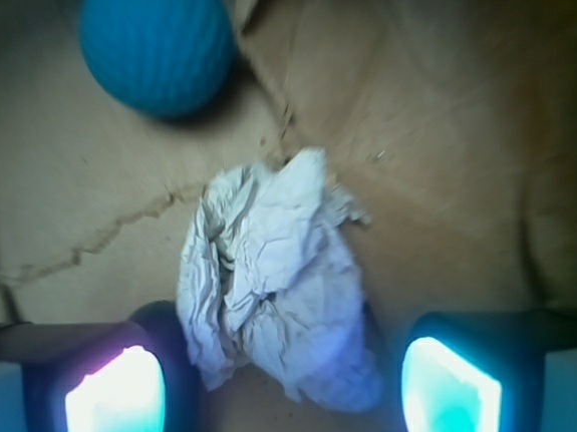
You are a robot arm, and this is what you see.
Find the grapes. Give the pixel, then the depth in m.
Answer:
I don't see any grapes in this image.
depth of the white paper at (276, 286)
Use a full sentence.
Answer:
In camera coordinates, the white paper at (276, 286) has a depth of 0.068 m.
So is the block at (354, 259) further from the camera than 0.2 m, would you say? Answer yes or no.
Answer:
I can't find the block in this picture.
